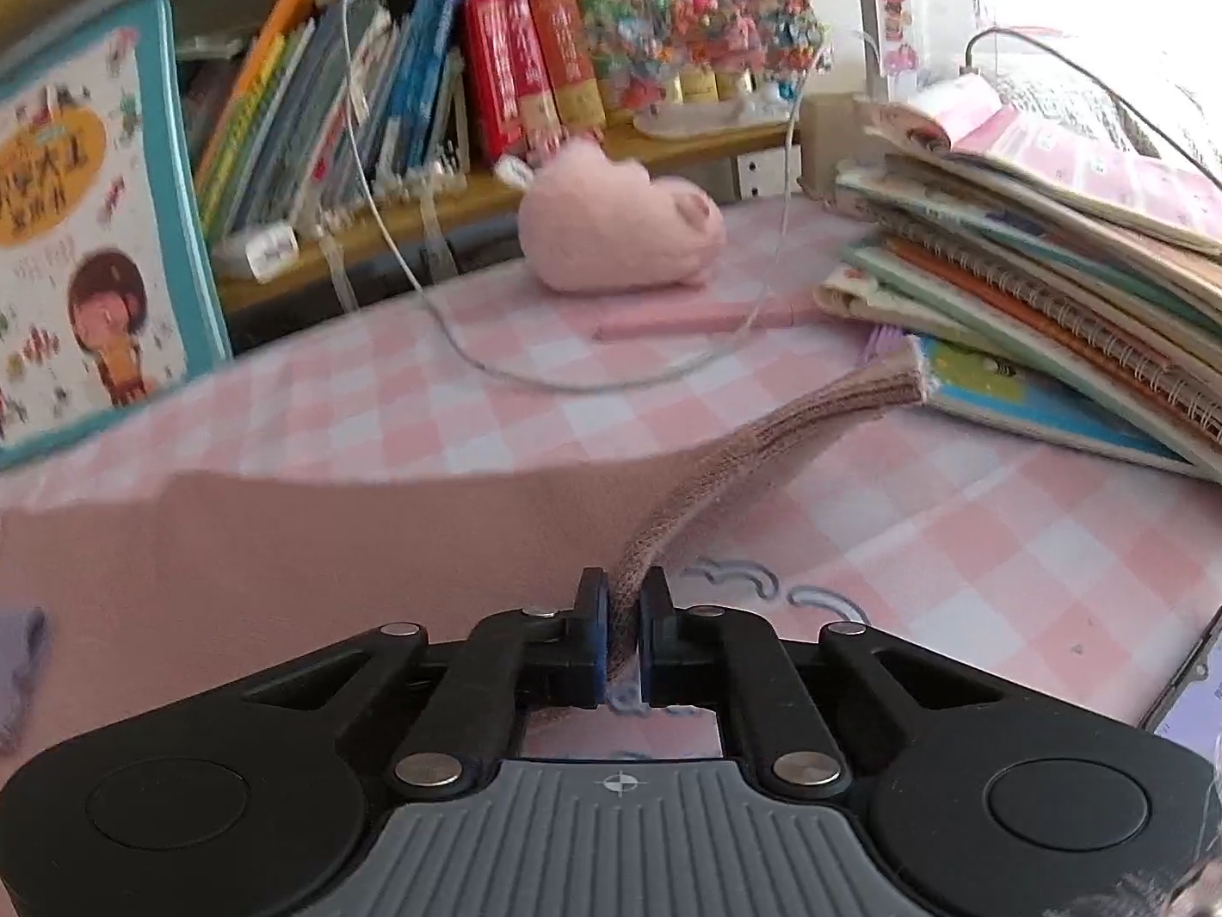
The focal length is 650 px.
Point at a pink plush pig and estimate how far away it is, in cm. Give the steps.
Location: (621, 226)
Edges: (517, 222), (711, 200)
Size in pixels = √((711 − 517)² + (222 − 200)²) = 195 px
Real size ≈ 10.5 cm
Depth = focal length × real size / size in pixels = 650 × 10.5 / 195 = 35.0 cm
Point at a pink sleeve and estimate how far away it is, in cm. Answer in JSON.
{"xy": [750, 459], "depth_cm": 12.2}
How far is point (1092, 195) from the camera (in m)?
0.209
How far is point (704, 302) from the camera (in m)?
0.331
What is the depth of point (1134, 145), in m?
0.562
